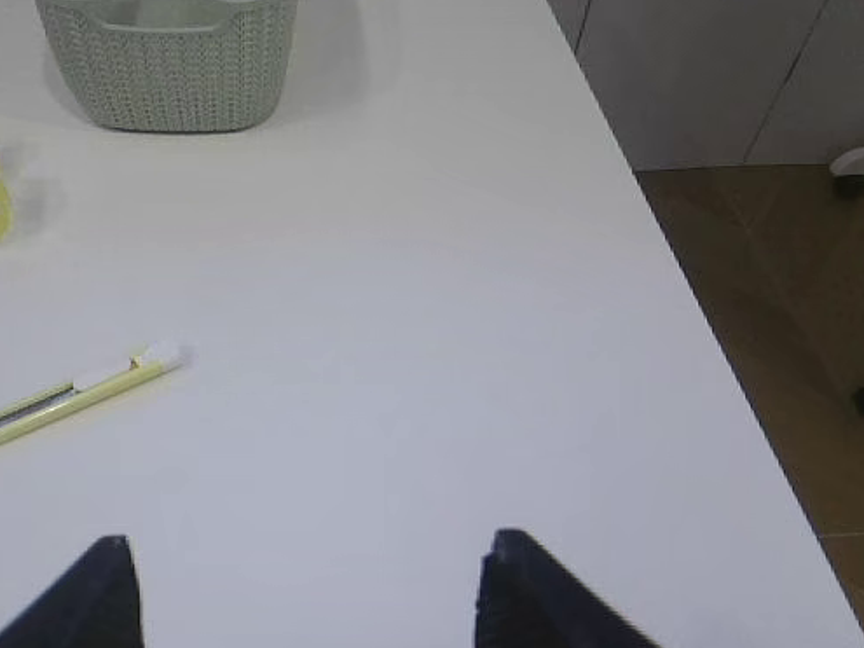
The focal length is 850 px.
**Tell me which way, left or right, the TCP should go for the basket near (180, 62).**
Left

**Would the basket remain out ahead of the end effector after it moves 28 cm forward? (Y/N)**
Y

